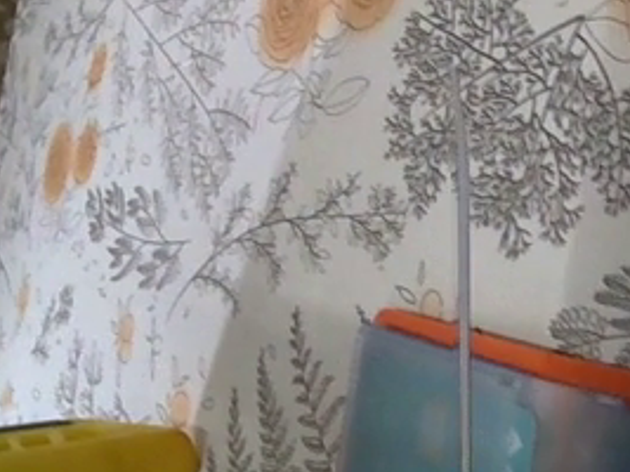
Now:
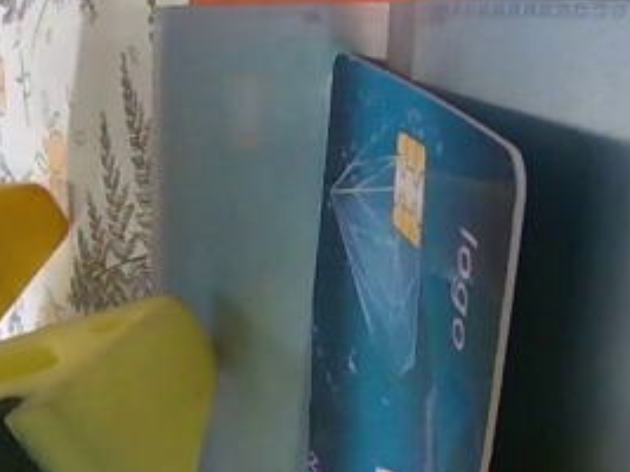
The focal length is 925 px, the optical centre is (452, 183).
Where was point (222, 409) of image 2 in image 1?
out of view
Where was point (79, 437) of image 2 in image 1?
out of view
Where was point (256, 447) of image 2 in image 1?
out of view
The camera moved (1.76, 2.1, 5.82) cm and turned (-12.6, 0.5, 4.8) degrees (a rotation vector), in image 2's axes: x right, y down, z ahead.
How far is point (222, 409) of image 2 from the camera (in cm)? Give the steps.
Match in image 1: out of view, so can't triangulate
Estimated depth ~ 15.4 cm
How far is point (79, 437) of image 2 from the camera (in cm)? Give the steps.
Match in image 1: out of view, so can't triangulate
Estimated depth ~ 11.7 cm
